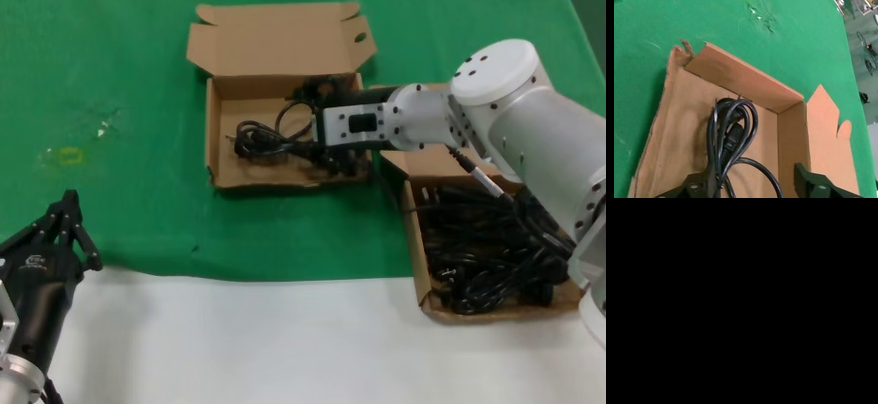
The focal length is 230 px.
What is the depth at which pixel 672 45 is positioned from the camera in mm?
287

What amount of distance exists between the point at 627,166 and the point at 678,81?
0.105 m

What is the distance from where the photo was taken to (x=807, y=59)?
1.677ft

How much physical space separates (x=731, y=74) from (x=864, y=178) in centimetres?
38.4

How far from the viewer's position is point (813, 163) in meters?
0.319

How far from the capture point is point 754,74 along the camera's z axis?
29.4 centimetres

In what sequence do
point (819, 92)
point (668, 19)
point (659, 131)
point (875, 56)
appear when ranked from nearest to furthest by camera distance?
point (659, 131), point (668, 19), point (819, 92), point (875, 56)

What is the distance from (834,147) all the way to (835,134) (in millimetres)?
33

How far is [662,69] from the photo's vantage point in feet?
0.876

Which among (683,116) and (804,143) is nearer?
(683,116)

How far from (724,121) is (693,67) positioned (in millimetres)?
81

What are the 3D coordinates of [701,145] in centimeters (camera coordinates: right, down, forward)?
(-5.1, 5.4, 26.9)

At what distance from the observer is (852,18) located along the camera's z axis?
368.2 centimetres

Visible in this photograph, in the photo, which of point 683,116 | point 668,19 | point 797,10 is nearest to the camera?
point 683,116

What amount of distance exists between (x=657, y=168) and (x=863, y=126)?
1.677 ft

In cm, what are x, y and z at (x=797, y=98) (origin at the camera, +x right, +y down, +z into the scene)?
(7.6, -0.1, 34.3)

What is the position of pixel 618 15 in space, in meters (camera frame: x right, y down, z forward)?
(-0.143, -0.094, 0.250)

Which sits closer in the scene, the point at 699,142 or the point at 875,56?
the point at 699,142

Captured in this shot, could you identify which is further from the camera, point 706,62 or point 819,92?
point 819,92

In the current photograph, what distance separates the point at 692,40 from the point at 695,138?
0.135 m

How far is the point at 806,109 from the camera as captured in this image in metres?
0.344

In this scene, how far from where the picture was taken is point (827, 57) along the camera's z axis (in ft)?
1.919

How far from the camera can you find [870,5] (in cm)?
410.5
